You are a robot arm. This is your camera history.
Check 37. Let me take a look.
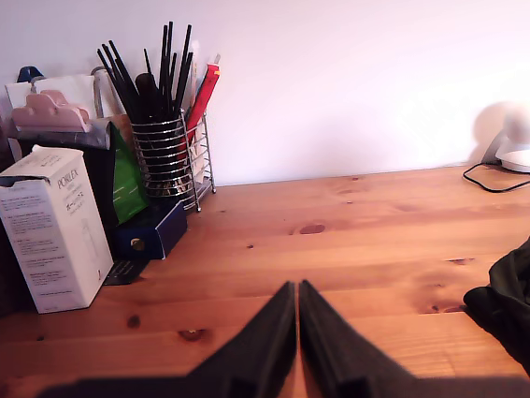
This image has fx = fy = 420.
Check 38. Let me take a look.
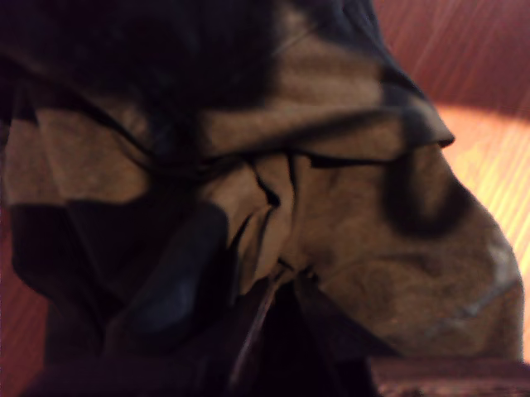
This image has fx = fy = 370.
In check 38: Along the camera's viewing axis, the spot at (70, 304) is 116 mm out.
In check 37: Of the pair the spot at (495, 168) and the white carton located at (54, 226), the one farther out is the spot at (495, 168).
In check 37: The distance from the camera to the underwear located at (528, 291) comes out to 382 mm.
